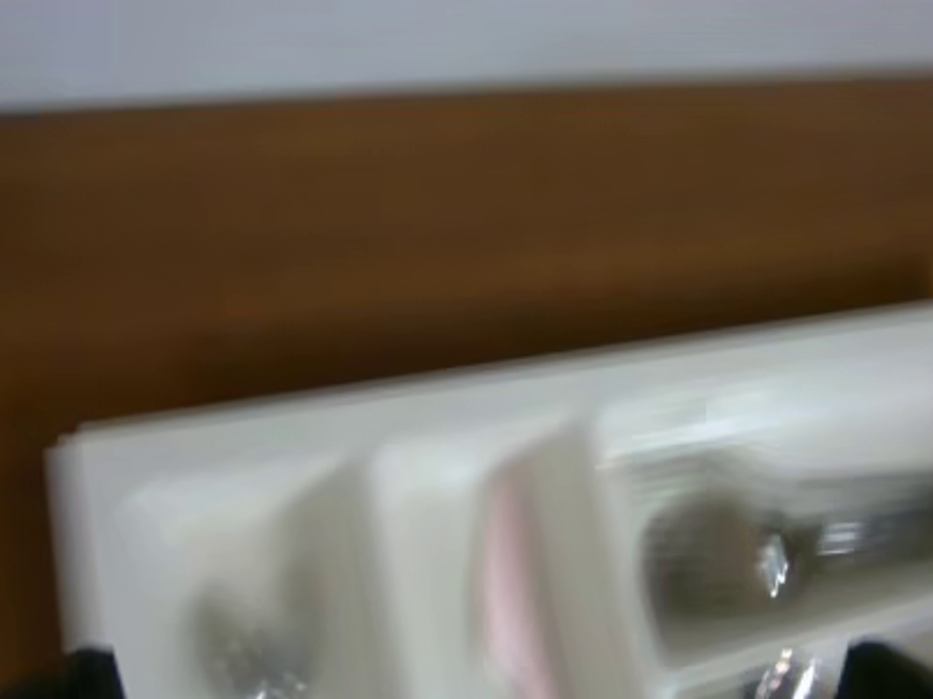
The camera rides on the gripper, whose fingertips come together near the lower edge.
[INFO] the utensil at (732, 554) separation from fingertips: 0.25 m.
